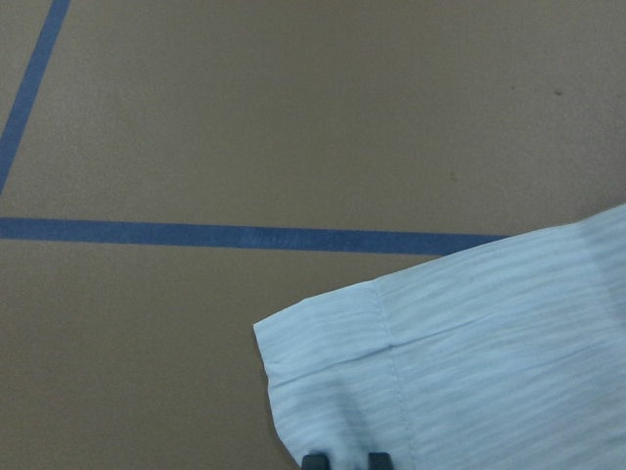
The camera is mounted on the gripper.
As seen in the photo, which lies farther from the camera: point (40,337) or point (250,122)? point (250,122)
As seen in the photo, which lies farther from the camera: point (125,103) or point (12,385)? point (125,103)
depth of point (585,21)
(in cm) No need to be exact. 24
For the log: distance between point (125,103) and point (12,385) (cm)? No need to be exact. 13
i need the depth for point (498,24)
(in cm) No need to be exact. 24
How much distance separates the camera from point (502,56) (cm)? No need to be exact. 23
